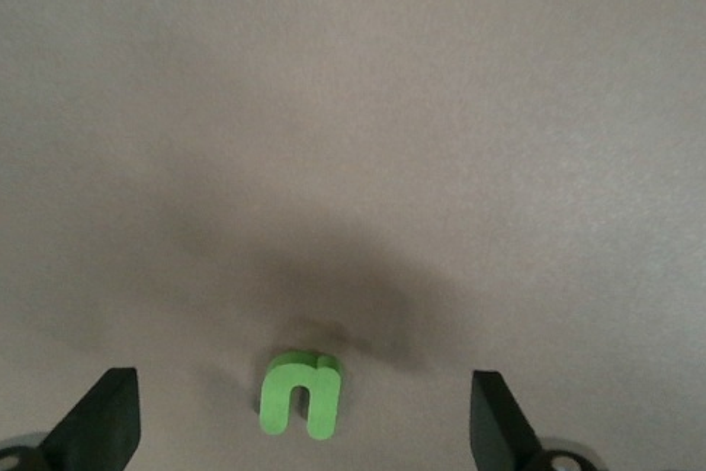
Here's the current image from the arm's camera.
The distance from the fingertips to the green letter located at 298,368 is 10 mm.
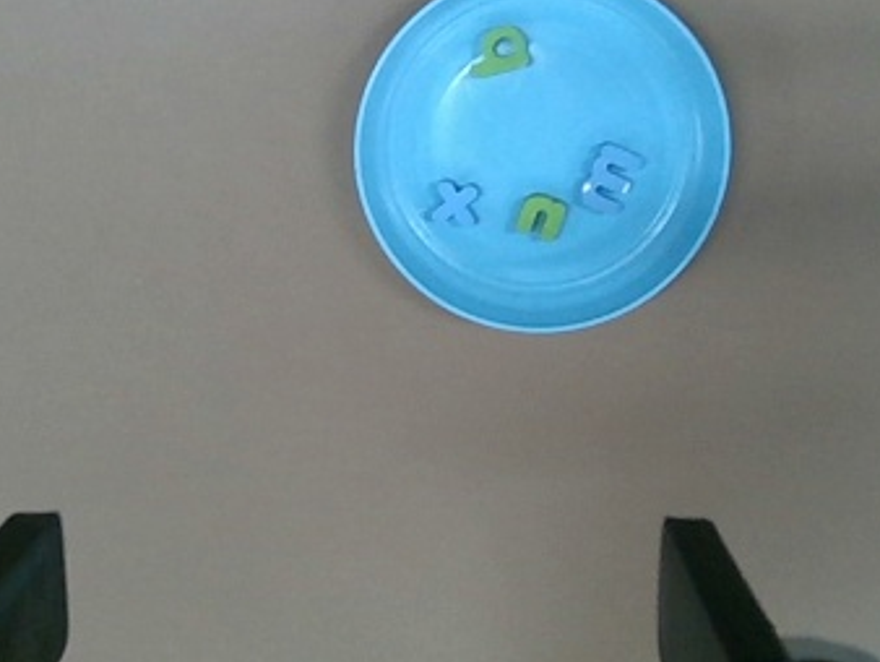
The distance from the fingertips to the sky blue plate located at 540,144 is 412 mm.
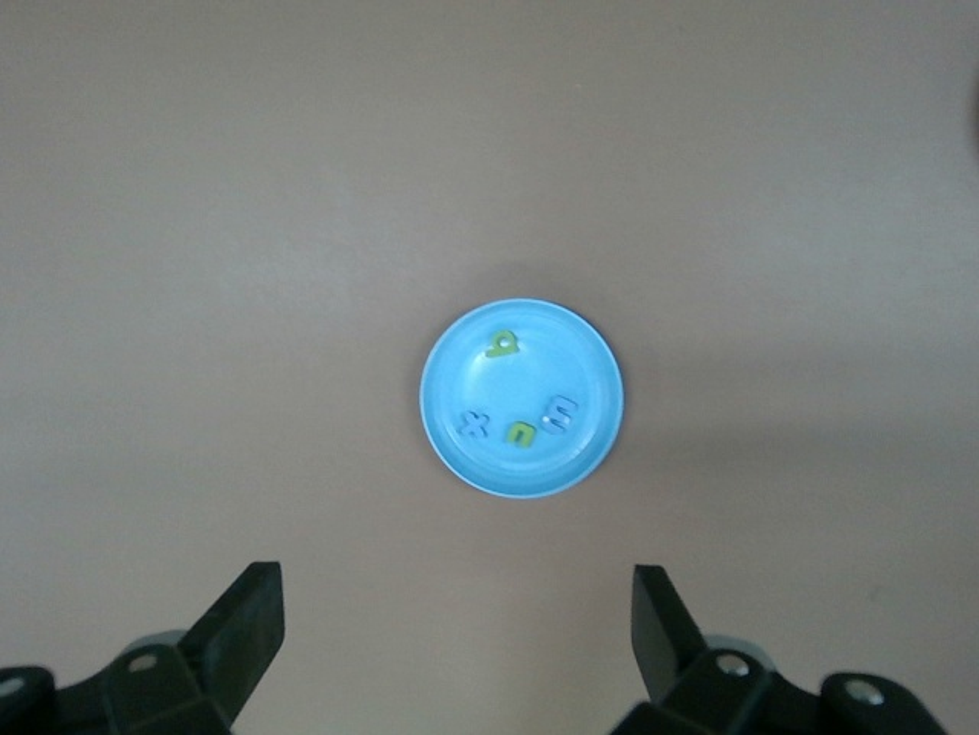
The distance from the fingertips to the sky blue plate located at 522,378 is 446 mm.
